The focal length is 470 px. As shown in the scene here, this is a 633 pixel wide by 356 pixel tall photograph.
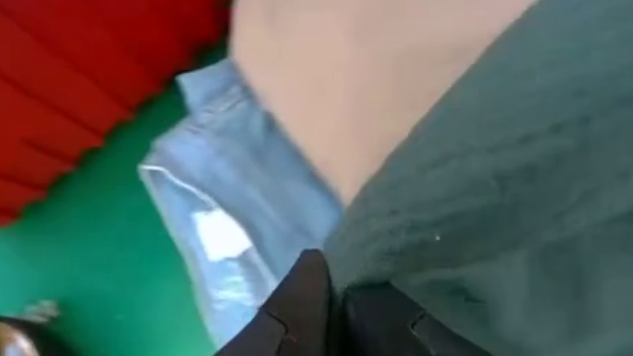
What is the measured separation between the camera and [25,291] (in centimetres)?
35.2

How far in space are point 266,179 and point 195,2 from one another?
140mm

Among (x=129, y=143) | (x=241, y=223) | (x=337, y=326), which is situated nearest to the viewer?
(x=337, y=326)

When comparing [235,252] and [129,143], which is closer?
[235,252]

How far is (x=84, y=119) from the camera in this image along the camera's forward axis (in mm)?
332

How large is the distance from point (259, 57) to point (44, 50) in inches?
4.96

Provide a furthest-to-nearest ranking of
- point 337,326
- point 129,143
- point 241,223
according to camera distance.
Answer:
point 129,143 > point 241,223 > point 337,326

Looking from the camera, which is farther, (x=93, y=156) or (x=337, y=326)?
(x=93, y=156)

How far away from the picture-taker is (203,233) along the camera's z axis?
0.289 metres

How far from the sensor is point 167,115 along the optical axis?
37.3 cm

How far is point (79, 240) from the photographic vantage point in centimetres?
35.8

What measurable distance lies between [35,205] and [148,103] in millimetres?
128

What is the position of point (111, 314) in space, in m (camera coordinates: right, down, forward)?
(-0.156, 0.103, 0.338)

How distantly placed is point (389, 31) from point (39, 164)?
264 mm

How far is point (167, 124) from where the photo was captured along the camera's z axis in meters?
0.371

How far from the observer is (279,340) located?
6.4 centimetres

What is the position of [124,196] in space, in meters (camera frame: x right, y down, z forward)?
(-0.154, 0.015, 0.361)

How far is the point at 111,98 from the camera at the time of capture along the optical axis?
333 mm

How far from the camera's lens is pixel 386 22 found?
27.9 cm

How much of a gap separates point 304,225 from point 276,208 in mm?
19

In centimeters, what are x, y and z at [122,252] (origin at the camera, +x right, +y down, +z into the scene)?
(-15.1, 5.8, 35.0)

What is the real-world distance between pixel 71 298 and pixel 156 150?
155 millimetres
